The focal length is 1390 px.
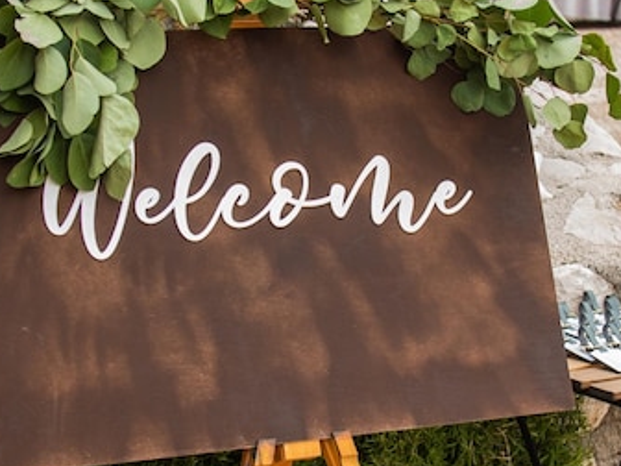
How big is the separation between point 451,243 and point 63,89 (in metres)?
0.53

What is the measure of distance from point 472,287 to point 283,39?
0.40 m

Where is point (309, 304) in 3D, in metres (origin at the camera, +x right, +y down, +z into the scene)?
(0.00, 0.09, 1.73)

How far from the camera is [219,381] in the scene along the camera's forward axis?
5.50ft

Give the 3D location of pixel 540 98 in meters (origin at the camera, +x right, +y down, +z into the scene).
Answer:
(0.48, -0.28, 2.92)

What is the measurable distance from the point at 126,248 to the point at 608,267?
117 cm

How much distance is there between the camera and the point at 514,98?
1829 mm

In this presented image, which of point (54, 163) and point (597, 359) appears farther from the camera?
point (597, 359)

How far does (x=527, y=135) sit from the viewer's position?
1.86 metres

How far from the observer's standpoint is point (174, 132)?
170 centimetres

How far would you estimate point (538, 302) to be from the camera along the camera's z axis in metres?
1.82

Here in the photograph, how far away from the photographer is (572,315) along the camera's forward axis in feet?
7.91

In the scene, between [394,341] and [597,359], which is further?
[597,359]

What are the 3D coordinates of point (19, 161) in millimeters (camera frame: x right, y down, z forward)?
(-336, -82, 1628)

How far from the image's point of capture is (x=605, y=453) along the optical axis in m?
2.44

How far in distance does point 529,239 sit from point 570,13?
21.9ft

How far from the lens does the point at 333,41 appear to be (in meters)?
1.79

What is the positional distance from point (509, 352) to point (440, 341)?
10cm

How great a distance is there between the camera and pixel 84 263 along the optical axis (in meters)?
1.65

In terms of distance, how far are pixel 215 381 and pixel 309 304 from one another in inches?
6.1
